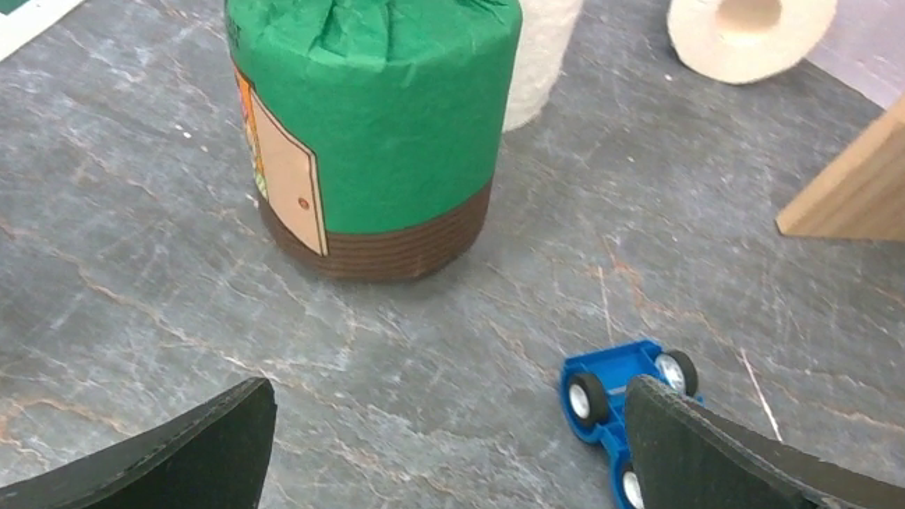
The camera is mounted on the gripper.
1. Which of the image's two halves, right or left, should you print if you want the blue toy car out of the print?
left
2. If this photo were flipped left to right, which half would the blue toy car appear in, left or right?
left
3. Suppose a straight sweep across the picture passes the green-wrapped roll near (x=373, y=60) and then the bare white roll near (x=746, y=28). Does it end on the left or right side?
right
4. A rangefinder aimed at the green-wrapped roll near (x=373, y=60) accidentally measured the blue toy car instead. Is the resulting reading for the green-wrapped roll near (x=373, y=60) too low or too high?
too high
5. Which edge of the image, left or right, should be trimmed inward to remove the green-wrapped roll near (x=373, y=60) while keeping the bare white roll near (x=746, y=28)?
left
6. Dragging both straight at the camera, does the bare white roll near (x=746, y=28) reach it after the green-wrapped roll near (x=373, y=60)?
yes
